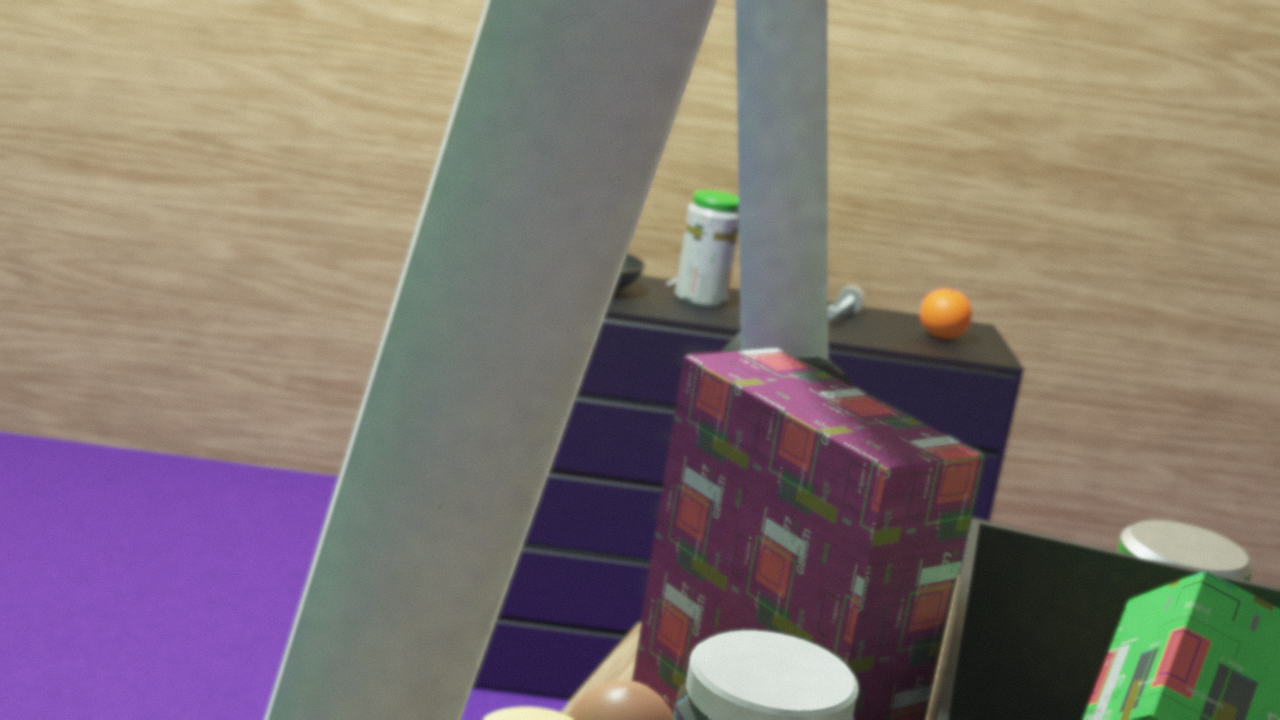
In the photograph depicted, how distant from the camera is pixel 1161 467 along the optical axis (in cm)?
317.4

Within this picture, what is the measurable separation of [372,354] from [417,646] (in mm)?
2646

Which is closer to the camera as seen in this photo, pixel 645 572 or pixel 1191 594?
pixel 1191 594

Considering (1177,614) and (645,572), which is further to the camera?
(645,572)

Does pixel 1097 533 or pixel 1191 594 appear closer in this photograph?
pixel 1191 594

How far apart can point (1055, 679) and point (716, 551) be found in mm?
226

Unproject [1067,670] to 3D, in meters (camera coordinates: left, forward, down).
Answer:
(-0.237, 0.975, 0.172)

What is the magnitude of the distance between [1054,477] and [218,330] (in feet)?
4.953

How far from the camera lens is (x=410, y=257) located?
1.507ft

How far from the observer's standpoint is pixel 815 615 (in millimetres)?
833

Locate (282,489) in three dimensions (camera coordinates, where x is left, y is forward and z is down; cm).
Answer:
(62.3, 307.1, 22.6)

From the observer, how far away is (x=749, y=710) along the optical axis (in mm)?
685

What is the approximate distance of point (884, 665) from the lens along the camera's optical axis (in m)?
0.833

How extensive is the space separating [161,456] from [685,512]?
7.833 ft

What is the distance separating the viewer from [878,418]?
0.852m

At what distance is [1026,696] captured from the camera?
985 millimetres

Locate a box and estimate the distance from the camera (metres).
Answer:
[805,528], 0.835 metres

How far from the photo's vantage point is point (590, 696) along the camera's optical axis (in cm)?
86.0
